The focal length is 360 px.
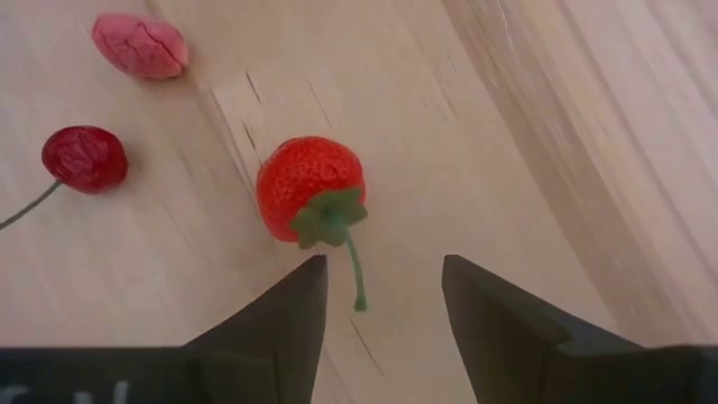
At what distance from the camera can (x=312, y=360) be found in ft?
0.277

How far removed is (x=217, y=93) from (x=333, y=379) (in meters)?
0.128

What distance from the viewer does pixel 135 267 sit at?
0.480ft

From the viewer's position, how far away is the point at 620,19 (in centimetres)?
16.6

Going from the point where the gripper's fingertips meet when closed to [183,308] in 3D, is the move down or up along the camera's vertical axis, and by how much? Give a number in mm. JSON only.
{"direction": "down", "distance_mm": 23}

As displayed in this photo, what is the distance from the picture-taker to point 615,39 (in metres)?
0.165

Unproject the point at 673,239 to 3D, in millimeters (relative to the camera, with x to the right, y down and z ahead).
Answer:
(139, 16, 158)

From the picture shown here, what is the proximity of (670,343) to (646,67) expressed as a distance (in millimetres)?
122

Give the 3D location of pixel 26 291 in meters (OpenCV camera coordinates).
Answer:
(-0.131, 0.035, 0.144)

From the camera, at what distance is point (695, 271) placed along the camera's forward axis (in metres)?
0.157

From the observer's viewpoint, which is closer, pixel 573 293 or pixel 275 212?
pixel 275 212

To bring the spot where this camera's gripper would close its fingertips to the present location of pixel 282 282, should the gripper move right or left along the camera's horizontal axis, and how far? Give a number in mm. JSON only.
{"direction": "left", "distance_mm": 28}

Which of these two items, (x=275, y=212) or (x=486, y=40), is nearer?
(x=275, y=212)

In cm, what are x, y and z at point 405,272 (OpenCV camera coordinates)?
(2.1, 2.8, 15.1)

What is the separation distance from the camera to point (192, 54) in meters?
0.155

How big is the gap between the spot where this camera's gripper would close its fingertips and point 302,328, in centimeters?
4.3

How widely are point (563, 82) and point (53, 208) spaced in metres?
0.224

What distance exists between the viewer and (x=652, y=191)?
0.159 m

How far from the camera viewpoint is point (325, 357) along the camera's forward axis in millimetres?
147

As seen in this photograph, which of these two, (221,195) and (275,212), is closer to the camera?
(275,212)

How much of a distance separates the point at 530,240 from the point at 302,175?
0.333 ft

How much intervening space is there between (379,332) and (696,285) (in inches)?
5.49

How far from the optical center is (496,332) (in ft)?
0.248

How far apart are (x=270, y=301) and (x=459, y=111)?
0.396 feet

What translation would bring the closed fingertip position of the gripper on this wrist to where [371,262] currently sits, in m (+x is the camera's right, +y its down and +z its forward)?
(-0.004, 0.005, 0.042)
